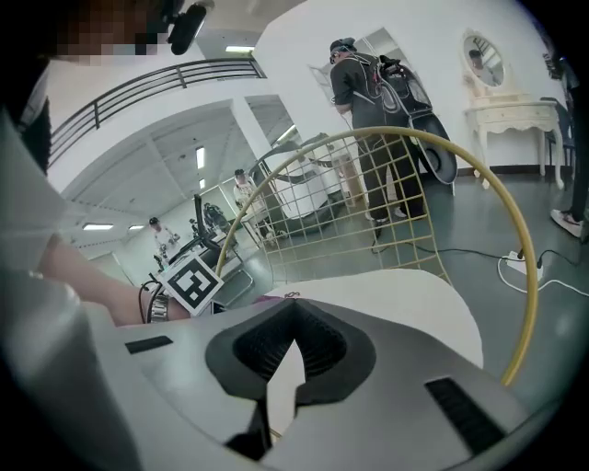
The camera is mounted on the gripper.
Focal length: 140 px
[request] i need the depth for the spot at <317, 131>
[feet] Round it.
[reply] approximately 7 feet
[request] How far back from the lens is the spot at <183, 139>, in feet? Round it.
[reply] approximately 7 feet
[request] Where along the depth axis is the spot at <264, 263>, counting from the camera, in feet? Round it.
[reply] approximately 5 feet
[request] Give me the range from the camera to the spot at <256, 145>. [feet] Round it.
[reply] approximately 7 feet
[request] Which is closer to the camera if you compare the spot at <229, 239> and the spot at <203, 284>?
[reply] the spot at <203, 284>
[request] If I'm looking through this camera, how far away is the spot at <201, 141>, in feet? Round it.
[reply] approximately 9 feet
